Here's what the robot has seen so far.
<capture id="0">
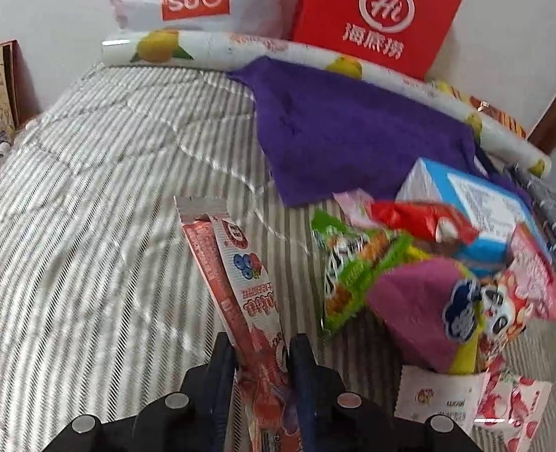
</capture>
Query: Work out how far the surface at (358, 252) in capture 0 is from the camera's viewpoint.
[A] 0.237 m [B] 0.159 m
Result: B
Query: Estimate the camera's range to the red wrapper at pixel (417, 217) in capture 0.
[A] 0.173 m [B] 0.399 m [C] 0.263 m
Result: A
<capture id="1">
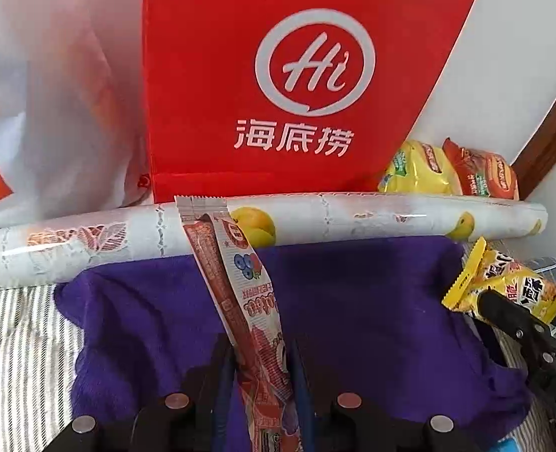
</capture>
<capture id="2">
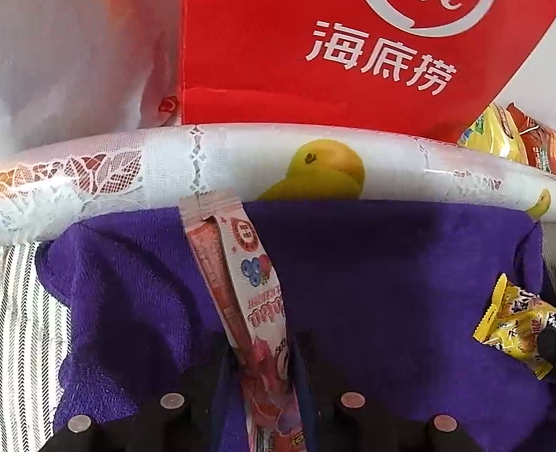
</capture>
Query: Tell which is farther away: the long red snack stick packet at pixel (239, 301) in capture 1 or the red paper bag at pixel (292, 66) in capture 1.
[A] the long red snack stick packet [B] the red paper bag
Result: B
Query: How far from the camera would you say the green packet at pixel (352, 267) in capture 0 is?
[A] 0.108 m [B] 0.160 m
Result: B
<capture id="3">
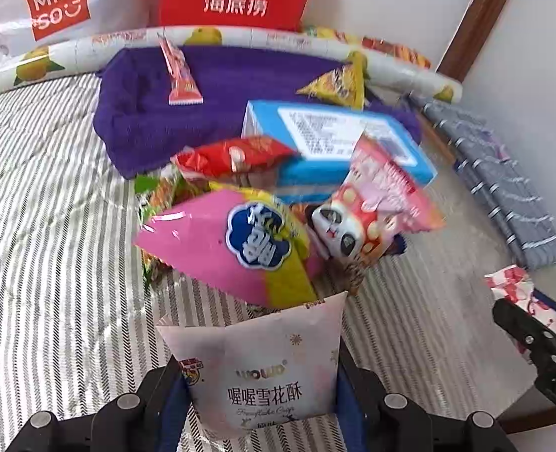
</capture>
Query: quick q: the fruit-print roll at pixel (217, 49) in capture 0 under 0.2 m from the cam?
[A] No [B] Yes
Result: A
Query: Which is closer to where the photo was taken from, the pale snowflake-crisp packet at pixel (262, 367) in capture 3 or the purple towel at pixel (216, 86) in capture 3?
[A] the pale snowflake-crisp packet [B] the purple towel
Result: A
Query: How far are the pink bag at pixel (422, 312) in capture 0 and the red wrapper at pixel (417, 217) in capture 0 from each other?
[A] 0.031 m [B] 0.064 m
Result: B
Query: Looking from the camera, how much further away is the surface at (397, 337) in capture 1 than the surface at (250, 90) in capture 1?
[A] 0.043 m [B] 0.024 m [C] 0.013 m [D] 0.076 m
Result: A
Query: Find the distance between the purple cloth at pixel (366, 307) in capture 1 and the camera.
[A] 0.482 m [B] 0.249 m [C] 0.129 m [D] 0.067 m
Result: B
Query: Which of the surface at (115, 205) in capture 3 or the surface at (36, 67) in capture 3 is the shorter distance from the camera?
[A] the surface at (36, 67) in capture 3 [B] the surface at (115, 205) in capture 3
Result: B
